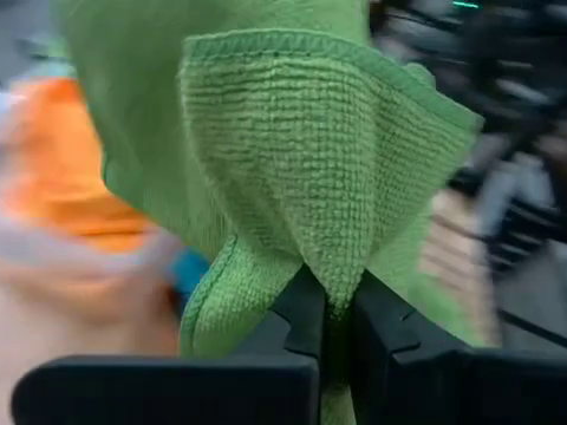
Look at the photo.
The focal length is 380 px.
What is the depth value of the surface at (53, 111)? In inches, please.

14.1 inches

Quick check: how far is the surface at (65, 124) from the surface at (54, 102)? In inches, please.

0.9 inches

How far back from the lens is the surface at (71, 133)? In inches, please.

14.2 inches

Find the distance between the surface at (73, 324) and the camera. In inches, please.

13.4 inches

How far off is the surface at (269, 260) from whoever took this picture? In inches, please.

4.0 inches

